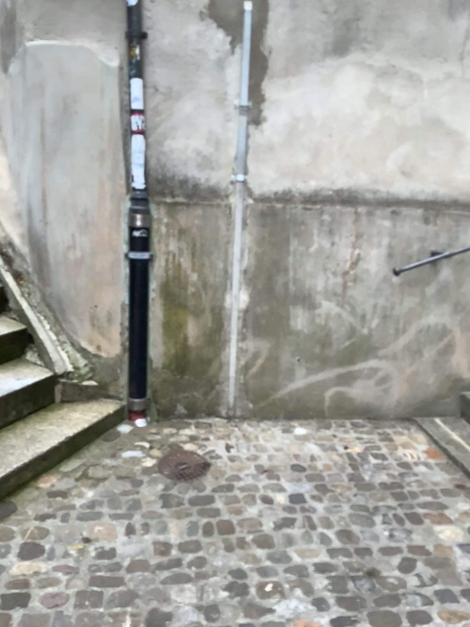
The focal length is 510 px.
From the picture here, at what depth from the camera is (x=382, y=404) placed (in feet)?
10.5

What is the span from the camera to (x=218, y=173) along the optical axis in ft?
9.47

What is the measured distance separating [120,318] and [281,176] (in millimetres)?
1221

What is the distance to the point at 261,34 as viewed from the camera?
9.20 feet

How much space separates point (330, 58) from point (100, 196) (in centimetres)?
149

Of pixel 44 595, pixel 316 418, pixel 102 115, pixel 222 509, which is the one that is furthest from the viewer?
pixel 316 418

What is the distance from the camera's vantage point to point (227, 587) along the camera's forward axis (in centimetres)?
189

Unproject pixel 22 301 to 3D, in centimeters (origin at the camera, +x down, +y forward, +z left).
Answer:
(-3, 311, 128)

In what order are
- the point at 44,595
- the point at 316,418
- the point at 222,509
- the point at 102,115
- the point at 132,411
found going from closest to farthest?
the point at 44,595
the point at 222,509
the point at 102,115
the point at 132,411
the point at 316,418

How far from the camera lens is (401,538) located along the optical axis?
2.18m

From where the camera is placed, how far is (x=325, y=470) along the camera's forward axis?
2635 mm

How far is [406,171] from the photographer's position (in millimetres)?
3039

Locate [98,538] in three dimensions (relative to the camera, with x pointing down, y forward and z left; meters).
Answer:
(0.92, 2.05, 0.54)

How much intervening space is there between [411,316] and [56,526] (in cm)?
225

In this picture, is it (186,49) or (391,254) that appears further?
(391,254)

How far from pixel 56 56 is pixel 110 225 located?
3.03 ft

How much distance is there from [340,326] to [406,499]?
105 centimetres

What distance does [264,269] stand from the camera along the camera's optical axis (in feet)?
9.79

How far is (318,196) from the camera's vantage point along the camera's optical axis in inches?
117

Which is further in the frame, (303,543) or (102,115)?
(102,115)

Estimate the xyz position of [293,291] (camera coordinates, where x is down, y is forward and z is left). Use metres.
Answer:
(-0.09, 3.03, -0.35)

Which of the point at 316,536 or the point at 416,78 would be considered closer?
the point at 316,536

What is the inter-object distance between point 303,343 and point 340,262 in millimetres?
526
